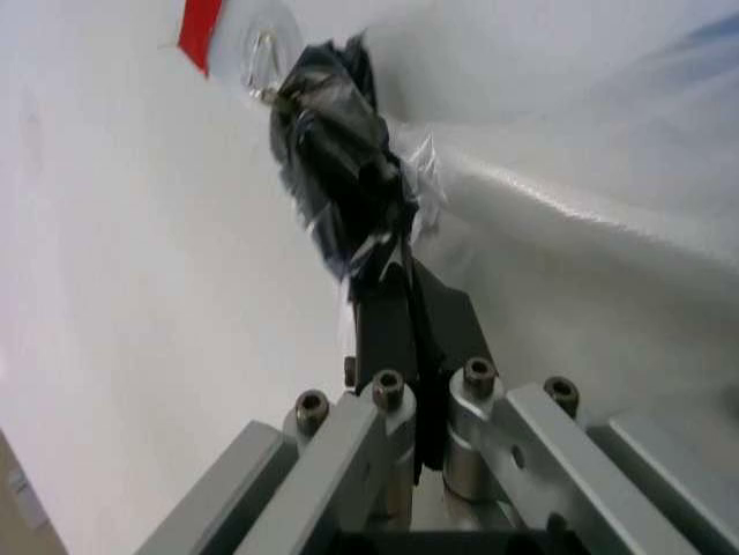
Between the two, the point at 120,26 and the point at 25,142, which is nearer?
the point at 120,26

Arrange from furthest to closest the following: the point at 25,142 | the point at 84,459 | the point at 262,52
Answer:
the point at 84,459, the point at 25,142, the point at 262,52

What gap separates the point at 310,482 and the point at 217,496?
0.016 meters

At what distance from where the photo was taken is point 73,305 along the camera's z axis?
36.7cm

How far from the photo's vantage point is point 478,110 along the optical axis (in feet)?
0.425

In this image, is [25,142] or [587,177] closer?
[587,177]

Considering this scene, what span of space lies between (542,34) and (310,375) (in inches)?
6.29

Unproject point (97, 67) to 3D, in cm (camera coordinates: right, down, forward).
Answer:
(-18.0, -10.9, 25.0)

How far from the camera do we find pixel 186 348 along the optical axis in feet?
0.900

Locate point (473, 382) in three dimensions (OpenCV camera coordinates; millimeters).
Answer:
(26, 18, 88)

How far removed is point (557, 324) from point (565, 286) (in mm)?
10

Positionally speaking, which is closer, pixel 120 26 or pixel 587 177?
pixel 587 177

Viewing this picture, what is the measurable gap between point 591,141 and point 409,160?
57 millimetres

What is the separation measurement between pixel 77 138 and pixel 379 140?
0.928 feet

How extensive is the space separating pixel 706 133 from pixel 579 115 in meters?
0.031

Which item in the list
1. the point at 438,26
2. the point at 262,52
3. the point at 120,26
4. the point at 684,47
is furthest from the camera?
the point at 120,26

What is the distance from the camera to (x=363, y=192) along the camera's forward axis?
129mm

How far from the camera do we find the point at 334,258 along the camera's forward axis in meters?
0.143

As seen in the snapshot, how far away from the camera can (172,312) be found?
272mm

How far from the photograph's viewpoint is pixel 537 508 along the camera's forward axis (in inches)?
2.85

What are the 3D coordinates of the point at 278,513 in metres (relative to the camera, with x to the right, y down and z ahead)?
(-0.014, 0.027, 0.059)

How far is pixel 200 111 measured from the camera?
0.206 m

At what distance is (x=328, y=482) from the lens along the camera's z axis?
63mm
